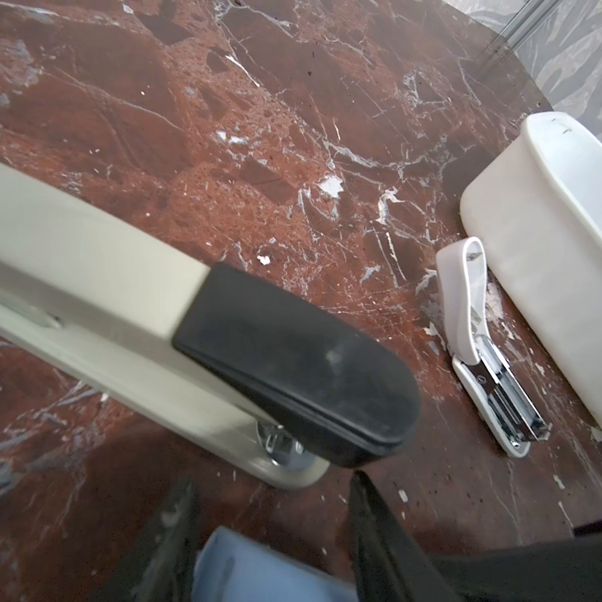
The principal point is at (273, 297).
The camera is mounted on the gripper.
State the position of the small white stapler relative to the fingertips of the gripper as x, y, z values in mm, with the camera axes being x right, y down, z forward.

(117, -23, 90)

